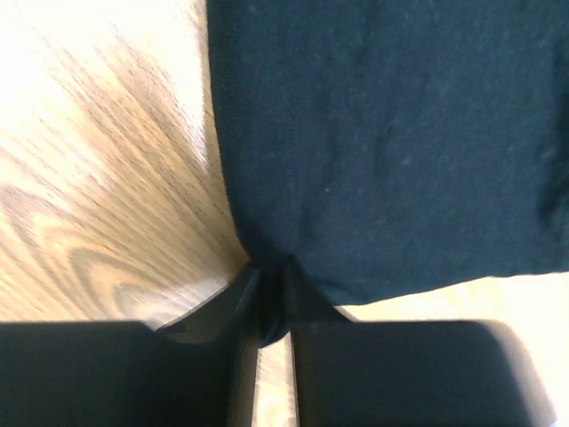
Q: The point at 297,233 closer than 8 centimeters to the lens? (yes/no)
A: No.
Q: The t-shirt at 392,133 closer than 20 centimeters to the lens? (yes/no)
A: Yes.
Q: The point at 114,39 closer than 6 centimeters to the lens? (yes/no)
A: No.
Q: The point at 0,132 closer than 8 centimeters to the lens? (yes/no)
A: No.
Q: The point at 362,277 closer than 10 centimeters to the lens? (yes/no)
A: No.
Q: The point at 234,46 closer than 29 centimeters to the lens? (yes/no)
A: Yes.
